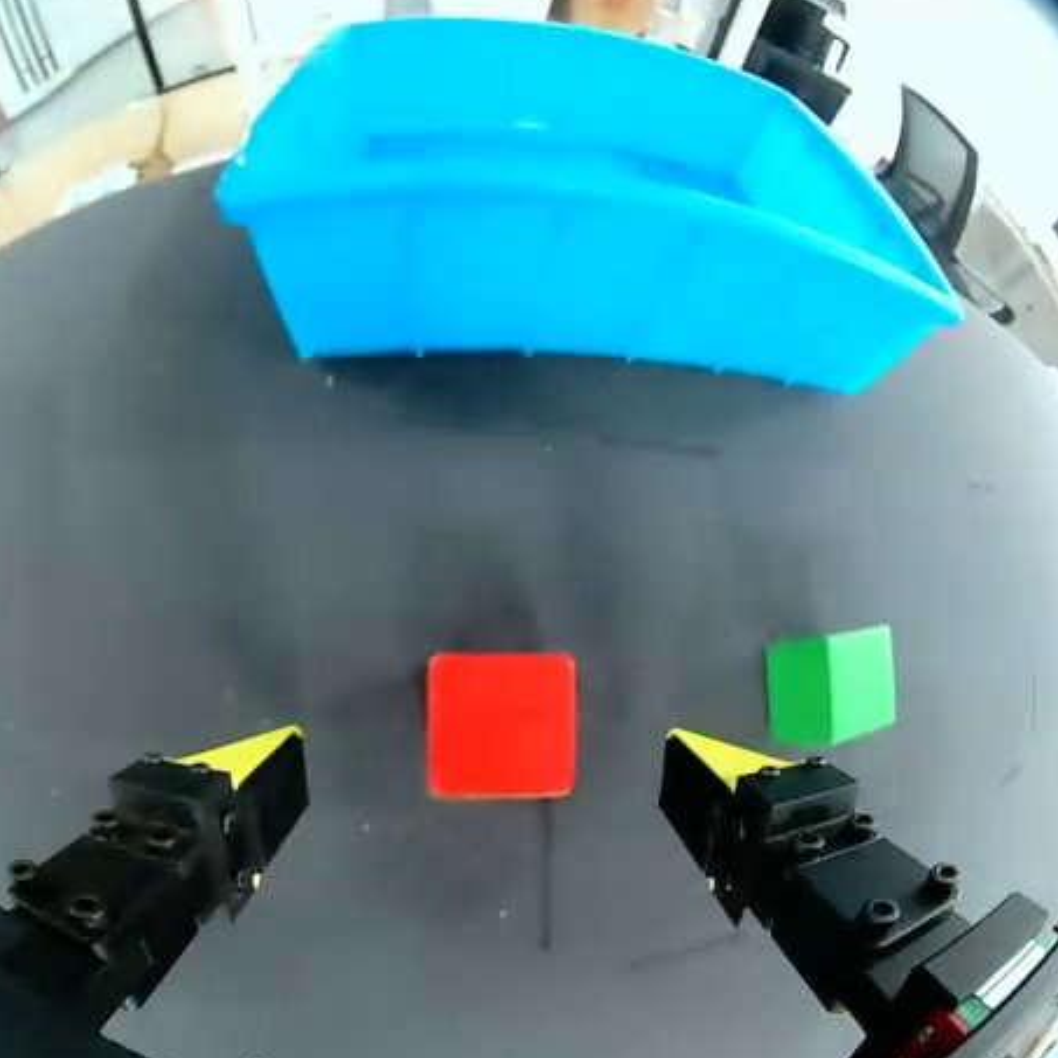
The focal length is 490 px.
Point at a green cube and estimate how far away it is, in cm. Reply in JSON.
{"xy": [832, 694], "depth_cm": 10.2}
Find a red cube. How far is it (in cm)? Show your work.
Position in the image: (500, 708)
Edge pixels: (428, 726), (575, 726)
Apparent size = 575 - 428 = 147 px
Physical size ≈ 2.9 cm
Depth = focal length * physical size / apparent size = 490 * 2.9 / 147 = 9.7 cm
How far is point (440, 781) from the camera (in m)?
0.090
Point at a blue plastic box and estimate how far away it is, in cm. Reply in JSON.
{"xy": [454, 183], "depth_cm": 8.1}
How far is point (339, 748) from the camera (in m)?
0.116
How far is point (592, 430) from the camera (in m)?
0.144
